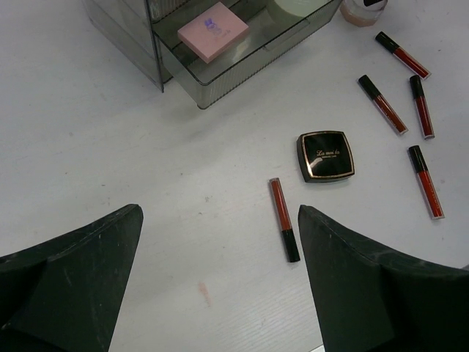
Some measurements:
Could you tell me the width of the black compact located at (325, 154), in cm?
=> 7.1 cm.
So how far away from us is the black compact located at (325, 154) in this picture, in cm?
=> 37.1 cm.
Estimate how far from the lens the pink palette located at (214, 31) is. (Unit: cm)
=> 34.8 cm.
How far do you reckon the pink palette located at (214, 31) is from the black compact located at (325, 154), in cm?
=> 20.6 cm.
